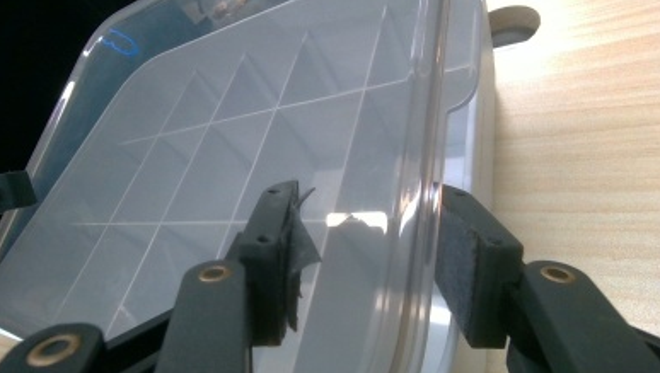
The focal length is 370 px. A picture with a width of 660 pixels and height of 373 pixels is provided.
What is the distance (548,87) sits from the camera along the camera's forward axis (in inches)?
8.67

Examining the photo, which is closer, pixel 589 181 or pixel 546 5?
pixel 589 181

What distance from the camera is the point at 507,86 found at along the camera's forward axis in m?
0.234

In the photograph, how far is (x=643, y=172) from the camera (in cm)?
17.3

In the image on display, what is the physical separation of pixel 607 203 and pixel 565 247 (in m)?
0.029

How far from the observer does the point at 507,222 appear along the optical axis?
0.629 ft

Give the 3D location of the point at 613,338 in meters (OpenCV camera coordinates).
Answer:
(0.043, 0.023, 0.056)

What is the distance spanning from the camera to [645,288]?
0.152 metres

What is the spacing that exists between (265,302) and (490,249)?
4.8cm

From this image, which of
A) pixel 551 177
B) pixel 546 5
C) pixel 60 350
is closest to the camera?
pixel 60 350

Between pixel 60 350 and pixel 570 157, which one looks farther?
pixel 570 157

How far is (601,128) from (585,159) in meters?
0.020

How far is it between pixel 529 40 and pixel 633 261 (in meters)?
0.155

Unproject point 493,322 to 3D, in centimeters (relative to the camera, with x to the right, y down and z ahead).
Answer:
(3.4, 2.9, 7.8)

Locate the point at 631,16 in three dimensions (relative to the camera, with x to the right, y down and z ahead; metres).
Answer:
(0.178, -0.101, 0.218)

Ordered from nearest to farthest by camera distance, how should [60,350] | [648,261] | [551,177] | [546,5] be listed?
1. [60,350]
2. [648,261]
3. [551,177]
4. [546,5]

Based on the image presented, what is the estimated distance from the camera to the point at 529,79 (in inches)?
9.02

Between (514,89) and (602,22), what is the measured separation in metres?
0.065

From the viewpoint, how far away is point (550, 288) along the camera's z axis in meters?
0.068

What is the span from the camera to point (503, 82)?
23.7cm

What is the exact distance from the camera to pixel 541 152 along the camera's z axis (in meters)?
0.202

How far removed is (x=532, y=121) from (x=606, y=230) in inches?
2.90

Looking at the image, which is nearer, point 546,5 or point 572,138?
point 572,138
